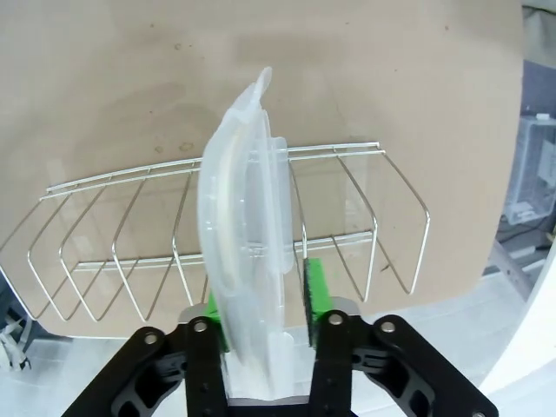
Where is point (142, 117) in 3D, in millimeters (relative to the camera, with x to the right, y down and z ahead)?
(-107, -74, 222)

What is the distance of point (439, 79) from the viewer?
22.1cm

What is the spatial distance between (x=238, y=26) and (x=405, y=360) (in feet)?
0.728

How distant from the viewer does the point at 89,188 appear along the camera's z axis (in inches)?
9.36

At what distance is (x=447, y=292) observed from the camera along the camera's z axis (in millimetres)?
337

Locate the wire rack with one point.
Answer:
(131, 278)

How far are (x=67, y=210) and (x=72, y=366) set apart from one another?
180.2 cm

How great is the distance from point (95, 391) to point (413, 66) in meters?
0.273

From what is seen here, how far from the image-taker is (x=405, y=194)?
0.268 meters

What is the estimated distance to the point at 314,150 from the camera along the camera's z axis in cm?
24.5

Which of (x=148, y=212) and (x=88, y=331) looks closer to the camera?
(x=148, y=212)

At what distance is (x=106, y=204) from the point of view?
0.828ft

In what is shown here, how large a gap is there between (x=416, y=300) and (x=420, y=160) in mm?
172

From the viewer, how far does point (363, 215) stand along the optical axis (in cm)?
27.5

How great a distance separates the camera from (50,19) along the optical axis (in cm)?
17.3

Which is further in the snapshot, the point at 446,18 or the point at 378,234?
the point at 378,234

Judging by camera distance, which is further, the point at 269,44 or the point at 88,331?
the point at 88,331

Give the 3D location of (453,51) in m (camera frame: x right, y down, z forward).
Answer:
(0.142, -0.134, 0.210)
